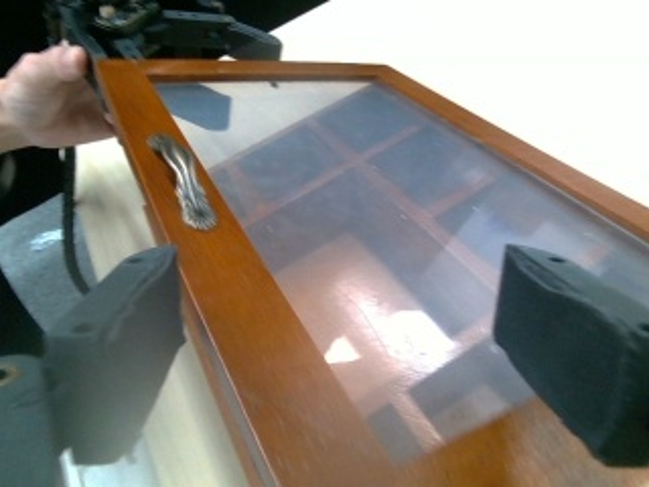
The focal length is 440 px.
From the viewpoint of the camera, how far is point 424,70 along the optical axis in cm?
42.5

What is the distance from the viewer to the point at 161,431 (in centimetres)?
24.0

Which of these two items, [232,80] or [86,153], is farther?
[86,153]

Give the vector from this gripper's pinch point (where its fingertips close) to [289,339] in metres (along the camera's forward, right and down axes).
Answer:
(0.006, -0.012, 0.019)

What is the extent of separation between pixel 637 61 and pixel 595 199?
0.20 metres

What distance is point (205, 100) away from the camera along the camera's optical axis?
0.837 feet

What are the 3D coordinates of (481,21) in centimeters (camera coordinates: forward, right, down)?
(46.0, 16.1, -22.8)

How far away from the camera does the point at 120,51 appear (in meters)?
0.26

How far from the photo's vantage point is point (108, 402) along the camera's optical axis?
6.8cm

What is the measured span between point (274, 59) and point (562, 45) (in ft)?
0.86

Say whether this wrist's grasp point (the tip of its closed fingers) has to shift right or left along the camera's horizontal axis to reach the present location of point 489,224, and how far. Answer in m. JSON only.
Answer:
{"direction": "right", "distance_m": 0.080}

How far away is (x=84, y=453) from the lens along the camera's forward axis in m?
0.07

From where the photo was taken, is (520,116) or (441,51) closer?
(520,116)

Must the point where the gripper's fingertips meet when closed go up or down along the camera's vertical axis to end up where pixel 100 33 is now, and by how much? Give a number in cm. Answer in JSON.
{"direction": "up", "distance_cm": 13.8}

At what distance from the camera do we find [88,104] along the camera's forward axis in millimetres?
331

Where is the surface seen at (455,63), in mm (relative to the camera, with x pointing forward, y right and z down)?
(419, 122, -168)

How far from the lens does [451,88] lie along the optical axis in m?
0.40

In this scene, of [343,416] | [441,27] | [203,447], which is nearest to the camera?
[343,416]

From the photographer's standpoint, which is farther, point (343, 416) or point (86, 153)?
point (86, 153)

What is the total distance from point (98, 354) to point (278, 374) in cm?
4.7

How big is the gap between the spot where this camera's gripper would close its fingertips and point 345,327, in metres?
0.06

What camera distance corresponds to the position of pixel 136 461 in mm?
231

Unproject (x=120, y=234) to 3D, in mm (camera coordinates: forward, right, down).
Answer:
(365, -173, -8)

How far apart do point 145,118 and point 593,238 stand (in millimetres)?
229

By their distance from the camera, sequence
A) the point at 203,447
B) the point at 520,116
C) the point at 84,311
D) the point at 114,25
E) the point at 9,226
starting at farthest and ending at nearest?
1. the point at 9,226
2. the point at 520,116
3. the point at 114,25
4. the point at 203,447
5. the point at 84,311

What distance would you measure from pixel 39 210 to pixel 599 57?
5.774 ft

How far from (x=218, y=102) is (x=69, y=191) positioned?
0.23m
